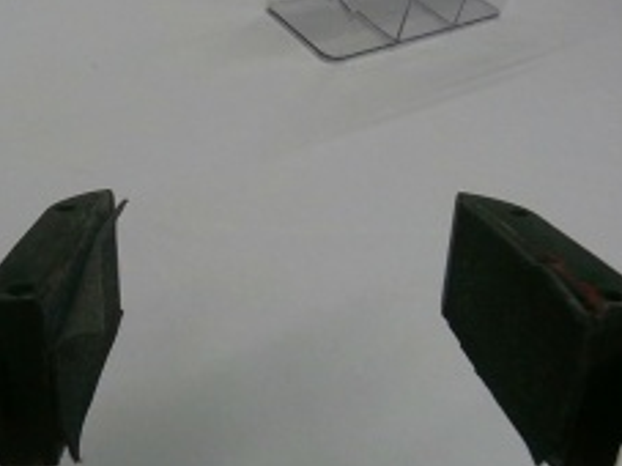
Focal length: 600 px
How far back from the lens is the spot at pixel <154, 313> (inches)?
That's 7.0in.

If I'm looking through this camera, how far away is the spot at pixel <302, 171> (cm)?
About 23.4cm.

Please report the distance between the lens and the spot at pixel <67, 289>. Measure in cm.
7.2cm, roughly.

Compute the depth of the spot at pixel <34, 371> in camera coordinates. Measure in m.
The camera is 0.068m from the spot at pixel <34, 371>.

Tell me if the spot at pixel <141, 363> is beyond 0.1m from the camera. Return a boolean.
True

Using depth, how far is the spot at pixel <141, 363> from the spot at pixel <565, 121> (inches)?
I get 8.9in.

